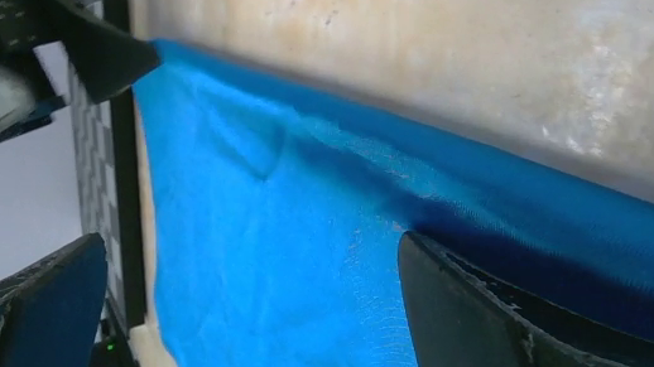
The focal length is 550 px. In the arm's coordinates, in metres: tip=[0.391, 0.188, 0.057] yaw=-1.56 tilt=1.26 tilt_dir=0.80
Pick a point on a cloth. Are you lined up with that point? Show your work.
Cloth: pixel (299, 174)
Spot straight below the gripper: (367, 230)
Gap right in the image ≈ -0.042 m
Gap up in the image ≈ 0.011 m
Image right, in the arm's axes = (cos(yaw), sin(yaw)) = (cos(-1.56), sin(-1.56)) = (0.011, -1.000)
Image up, in the arm's axes = (-sin(yaw), cos(yaw)) = (1.000, 0.011)
Move = gap right × image right + gap up × image up = -0.042 × (0.011, -1.000) + 0.011 × (1.000, 0.011) = (0.011, 0.042) m
Target = tip + move = (0.391, 0.188) + (0.011, 0.042) = (0.402, 0.230) m
Length of the move = √(0.011² + 0.042²) = 0.043 m
Lined up (within 0.02 m)? 0.043 ≥ 0.02, so no
